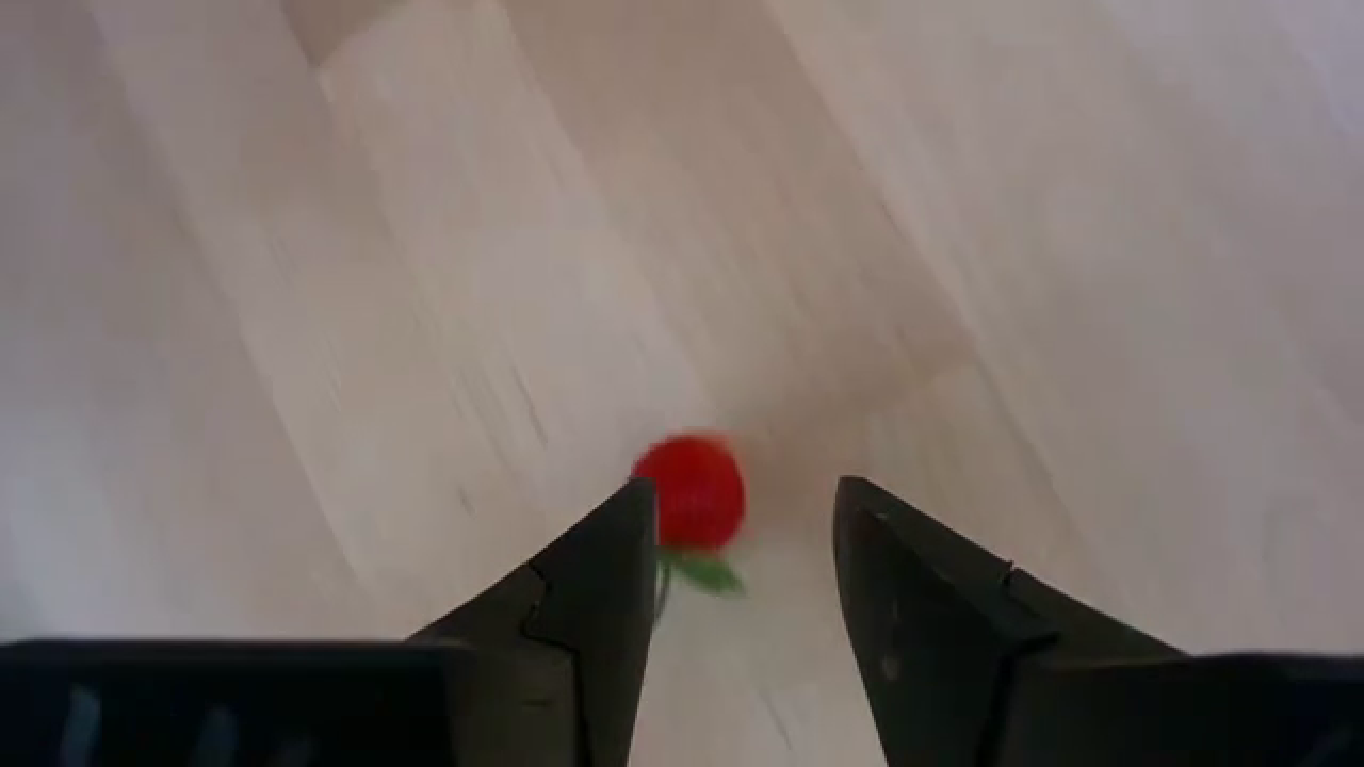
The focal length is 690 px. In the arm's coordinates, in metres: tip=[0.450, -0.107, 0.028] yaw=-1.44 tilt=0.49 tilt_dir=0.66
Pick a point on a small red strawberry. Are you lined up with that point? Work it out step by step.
Small red strawberry: at (693, 488)
Where the gripper would land: (774, 497)
Offset right in the image ≈ -0.014 m
Offset up in the image ≈ 0.002 m
Image right, in the arm's axes = (cos(yaw), sin(yaw)) = (cos(-1.44), sin(-1.44)) = (0.130, -0.991)
Image up, in the arm's axes = (-sin(yaw), cos(yaw)) = (0.991, 0.130)
Move = offset right · image right + offset up · image up = -0.014 · (0.130, -0.991) + 0.002 · (0.991, 0.130) = (0.000, 0.014) m
Target = tip + move = (0.450, -0.107) + (0.000, 0.014) = (0.450, -0.093) m
Length of the move = √(0.000² + 0.014²) = 0.014 m
Lined up (within 0.02 m)? 0.014 < 0.02, so yes
